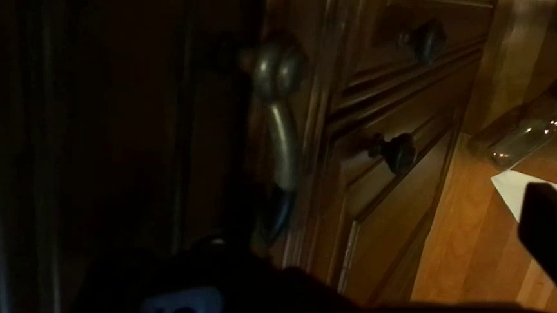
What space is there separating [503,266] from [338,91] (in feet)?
2.78

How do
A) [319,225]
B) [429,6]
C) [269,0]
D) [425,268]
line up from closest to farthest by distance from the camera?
[269,0]
[319,225]
[429,6]
[425,268]

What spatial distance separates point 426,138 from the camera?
531mm

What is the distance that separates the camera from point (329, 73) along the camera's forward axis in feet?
0.72

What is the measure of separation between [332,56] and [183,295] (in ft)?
0.46

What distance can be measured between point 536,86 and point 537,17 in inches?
4.72

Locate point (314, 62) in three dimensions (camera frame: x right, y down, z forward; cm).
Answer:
(1.6, -4.1, 20.3)

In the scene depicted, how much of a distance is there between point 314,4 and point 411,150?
0.17 metres

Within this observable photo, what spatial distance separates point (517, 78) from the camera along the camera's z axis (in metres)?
0.83

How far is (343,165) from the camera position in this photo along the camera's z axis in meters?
0.29

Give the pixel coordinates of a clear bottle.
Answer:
[524, 133]

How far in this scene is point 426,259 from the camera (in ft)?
3.32

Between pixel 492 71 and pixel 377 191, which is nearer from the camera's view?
pixel 377 191

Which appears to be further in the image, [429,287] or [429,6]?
[429,287]

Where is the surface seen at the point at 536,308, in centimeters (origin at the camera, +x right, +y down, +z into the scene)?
(51.1, 30.1, 91.5)

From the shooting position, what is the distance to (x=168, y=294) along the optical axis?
11.2 centimetres

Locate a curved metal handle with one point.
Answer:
[284, 143]

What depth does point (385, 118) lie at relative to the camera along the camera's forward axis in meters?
0.34

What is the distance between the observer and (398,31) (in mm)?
301
